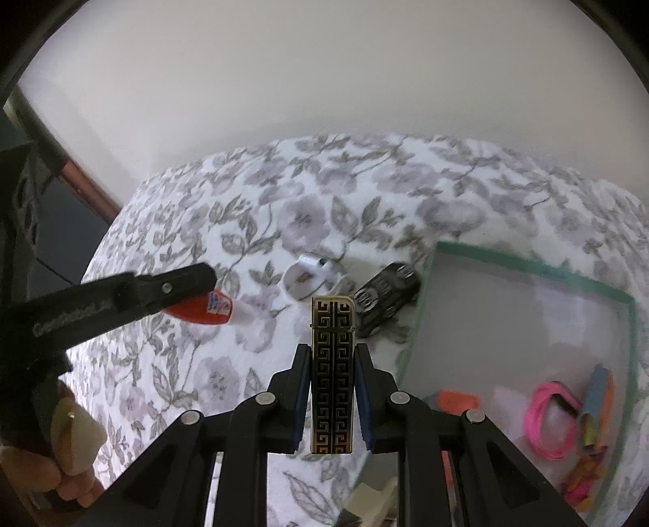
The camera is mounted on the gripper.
nearer of the green-rimmed tray near (x=527, y=264) and the orange toy near (x=456, y=403) ... The orange toy.
depth reading for point (x=419, y=216) ... 0.23 m.
point (x=458, y=440)-to-black toy car near (x=385, y=296) depth gap ... 0.12 m.
